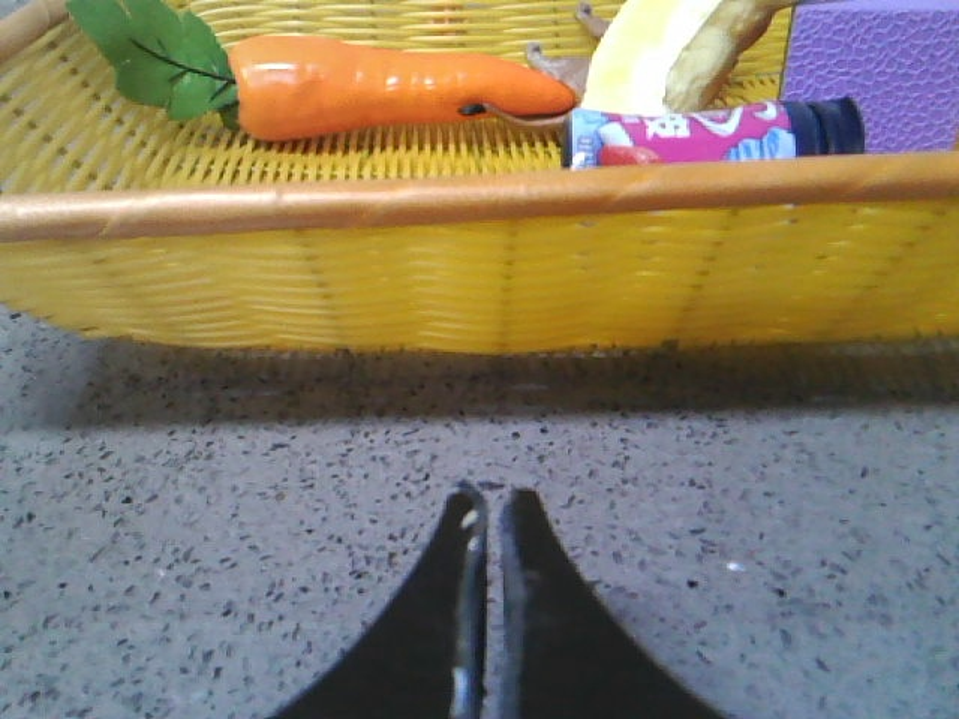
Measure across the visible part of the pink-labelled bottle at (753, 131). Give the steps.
Actual size: about 8.1 cm
Opposite edges: (566, 139), (864, 127)
Size in pixels = sqrt((864 - 566)^2 + (139 - 127)^2) = 298 px
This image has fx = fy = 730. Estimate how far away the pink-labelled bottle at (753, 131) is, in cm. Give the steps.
Depth = focal length * actual size / size in pixels = 730 * 8.1 / 298 = 19.8 cm
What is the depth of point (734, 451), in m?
0.185
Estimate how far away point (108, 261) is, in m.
0.153
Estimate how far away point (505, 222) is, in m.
0.146
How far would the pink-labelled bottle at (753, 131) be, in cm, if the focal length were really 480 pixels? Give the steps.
Depth = focal length * actual size / size in pixels = 480 * 8.1 / 298 = 13.0 cm
